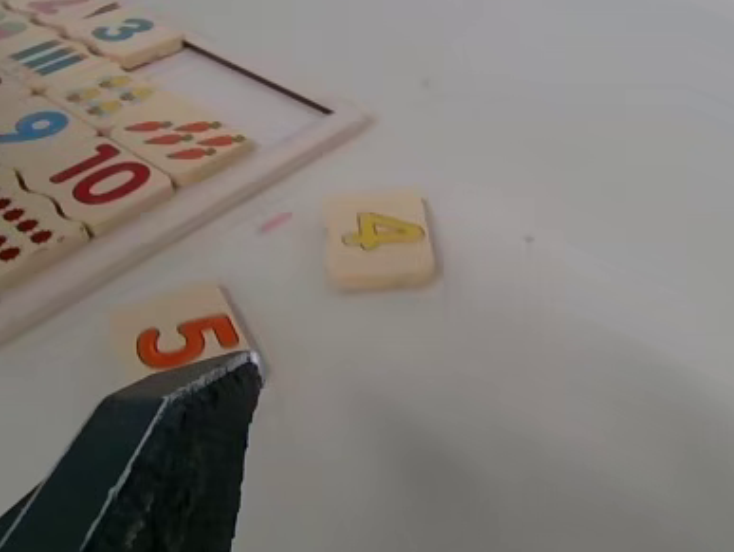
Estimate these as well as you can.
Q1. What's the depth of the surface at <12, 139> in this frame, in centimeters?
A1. Around 23.2 cm

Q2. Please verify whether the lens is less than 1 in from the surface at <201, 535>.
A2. No

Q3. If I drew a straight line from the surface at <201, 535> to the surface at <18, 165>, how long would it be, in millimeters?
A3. Around 173 mm

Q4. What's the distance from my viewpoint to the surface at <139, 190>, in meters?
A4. Around 0.211 m

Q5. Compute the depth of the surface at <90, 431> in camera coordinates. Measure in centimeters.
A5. Around 7.1 cm

